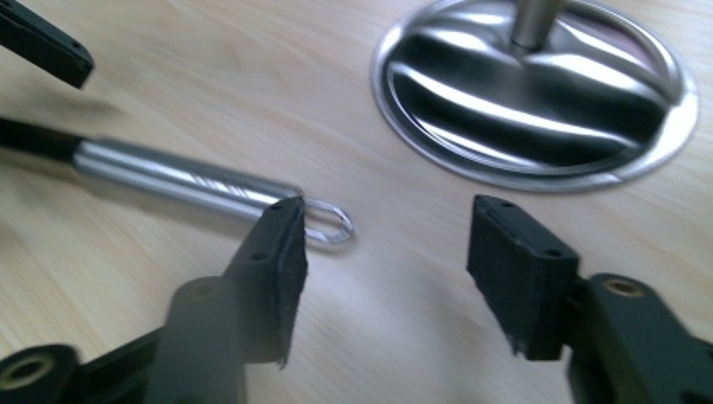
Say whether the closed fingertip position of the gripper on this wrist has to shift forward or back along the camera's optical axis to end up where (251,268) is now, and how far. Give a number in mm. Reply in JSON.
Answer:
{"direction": "back", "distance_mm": 44}

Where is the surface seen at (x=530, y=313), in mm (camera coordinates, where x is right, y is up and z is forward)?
(35, -23, 74)

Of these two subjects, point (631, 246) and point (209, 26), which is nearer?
point (631, 246)

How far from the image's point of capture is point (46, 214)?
0.17 meters

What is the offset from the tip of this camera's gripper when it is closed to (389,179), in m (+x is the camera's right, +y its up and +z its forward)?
(0.005, 0.016, 0.045)

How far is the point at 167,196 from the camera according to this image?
15.5 centimetres

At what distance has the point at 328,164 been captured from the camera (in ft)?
0.54

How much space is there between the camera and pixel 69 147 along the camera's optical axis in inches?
6.37

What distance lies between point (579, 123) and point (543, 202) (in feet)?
0.14

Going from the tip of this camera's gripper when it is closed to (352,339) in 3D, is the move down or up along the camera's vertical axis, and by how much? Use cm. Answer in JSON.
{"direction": "down", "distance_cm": 4.0}

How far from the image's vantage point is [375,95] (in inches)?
7.17

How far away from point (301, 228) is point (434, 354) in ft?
0.21

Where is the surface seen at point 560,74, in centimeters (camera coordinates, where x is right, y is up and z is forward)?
(9.5, 5.9, 16.9)

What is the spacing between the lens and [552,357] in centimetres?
7.6

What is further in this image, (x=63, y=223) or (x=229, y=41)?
(x=229, y=41)

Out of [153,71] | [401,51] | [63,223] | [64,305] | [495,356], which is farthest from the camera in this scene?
[153,71]

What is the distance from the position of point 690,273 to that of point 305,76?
185 millimetres

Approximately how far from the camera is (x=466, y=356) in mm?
117

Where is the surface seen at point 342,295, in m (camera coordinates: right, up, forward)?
(-0.005, -0.034, 0.132)

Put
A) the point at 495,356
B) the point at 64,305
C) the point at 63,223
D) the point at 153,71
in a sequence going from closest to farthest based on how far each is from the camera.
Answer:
the point at 495,356 → the point at 64,305 → the point at 63,223 → the point at 153,71

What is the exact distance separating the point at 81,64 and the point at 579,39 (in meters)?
0.24

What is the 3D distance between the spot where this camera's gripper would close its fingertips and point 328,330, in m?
0.04

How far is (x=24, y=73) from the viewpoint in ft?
0.74

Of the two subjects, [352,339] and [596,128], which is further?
[596,128]

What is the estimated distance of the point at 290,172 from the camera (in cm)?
16.4

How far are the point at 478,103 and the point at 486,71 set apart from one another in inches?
0.78

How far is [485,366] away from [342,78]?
0.492 ft
